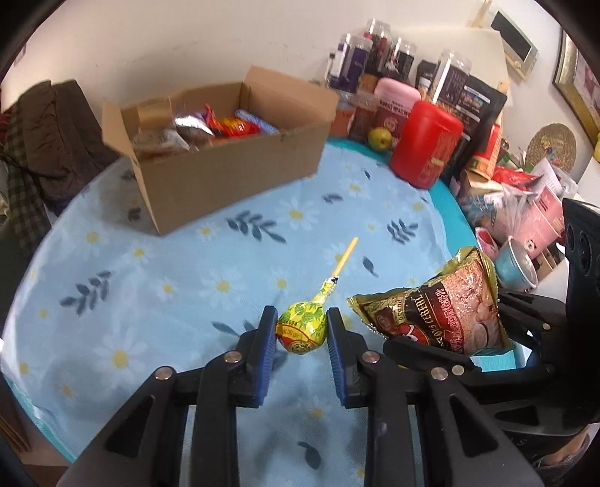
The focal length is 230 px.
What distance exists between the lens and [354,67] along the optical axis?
0.968 feet

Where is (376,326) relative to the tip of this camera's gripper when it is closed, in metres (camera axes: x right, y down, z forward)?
(0.047, 0.009, -0.002)

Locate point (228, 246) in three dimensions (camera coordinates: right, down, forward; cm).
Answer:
(-6.7, -0.6, 21.0)

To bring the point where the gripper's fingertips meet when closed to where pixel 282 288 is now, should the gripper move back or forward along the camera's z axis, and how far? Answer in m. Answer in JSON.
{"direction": "forward", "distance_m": 0.064}

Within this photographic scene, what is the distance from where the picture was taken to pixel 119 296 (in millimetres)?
151

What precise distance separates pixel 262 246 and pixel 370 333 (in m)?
0.127

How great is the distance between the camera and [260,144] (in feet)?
0.663

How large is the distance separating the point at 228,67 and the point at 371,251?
63.1cm

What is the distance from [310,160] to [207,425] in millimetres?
292

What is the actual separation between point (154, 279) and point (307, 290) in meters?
0.136

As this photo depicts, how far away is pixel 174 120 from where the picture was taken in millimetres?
240

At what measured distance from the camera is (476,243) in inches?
11.69

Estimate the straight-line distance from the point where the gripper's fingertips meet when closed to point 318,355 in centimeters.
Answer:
5.6

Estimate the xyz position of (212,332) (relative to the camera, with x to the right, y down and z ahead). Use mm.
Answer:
(-65, 59, 158)

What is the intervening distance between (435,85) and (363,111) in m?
0.174

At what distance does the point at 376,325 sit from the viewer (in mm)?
129

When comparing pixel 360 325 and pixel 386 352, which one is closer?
pixel 386 352

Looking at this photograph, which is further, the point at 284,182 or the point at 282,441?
the point at 284,182

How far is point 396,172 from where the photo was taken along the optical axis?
376 mm

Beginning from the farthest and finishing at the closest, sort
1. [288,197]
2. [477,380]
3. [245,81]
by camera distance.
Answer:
1. [245,81]
2. [288,197]
3. [477,380]

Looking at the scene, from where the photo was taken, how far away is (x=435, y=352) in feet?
0.319

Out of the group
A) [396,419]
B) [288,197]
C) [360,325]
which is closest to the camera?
[396,419]

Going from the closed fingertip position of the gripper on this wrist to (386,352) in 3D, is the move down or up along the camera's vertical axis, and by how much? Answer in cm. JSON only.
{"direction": "down", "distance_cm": 2.4}

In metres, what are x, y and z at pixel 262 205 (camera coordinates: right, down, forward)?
(-0.041, -0.054, 0.255)

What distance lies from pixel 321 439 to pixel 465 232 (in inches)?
14.17

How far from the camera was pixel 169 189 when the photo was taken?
0.174 m

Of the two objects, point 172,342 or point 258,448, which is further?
point 172,342
